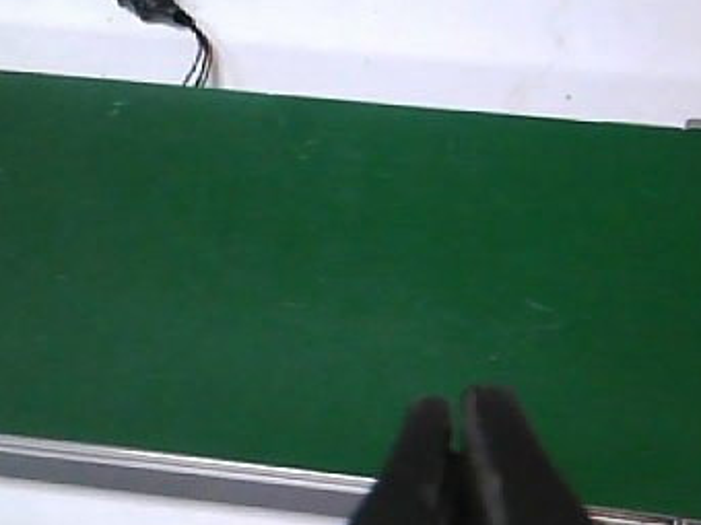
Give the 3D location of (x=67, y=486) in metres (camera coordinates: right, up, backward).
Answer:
(-0.111, -0.089, -0.427)

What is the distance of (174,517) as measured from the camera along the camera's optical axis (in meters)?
0.41

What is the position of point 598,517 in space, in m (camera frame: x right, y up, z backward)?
(0.079, -0.082, -0.322)

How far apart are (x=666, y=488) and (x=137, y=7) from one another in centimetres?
35.1

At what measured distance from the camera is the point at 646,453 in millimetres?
327

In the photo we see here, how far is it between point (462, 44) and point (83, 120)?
0.593ft

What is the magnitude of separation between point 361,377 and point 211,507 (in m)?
0.10

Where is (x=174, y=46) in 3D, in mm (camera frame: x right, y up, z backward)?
(-87, 108, -512)

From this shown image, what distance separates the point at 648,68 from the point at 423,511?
41.5 centimetres

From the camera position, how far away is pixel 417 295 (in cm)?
36.6

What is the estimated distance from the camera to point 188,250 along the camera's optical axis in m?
0.39

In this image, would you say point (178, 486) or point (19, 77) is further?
point (19, 77)

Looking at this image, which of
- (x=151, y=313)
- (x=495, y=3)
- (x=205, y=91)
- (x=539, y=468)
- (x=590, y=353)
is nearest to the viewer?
(x=539, y=468)

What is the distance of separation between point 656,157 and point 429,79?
0.14 metres

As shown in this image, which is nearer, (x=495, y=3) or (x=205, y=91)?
(x=205, y=91)

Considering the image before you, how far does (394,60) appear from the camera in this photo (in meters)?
0.49

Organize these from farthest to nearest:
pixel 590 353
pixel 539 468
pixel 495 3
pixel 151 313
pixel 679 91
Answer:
pixel 495 3
pixel 679 91
pixel 151 313
pixel 590 353
pixel 539 468

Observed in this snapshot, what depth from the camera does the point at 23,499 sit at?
0.43m

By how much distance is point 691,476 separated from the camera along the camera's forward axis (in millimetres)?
321

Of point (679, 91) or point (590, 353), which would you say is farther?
point (679, 91)

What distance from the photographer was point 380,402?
352mm

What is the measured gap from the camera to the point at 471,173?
0.38 metres

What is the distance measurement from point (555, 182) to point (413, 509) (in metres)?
0.30
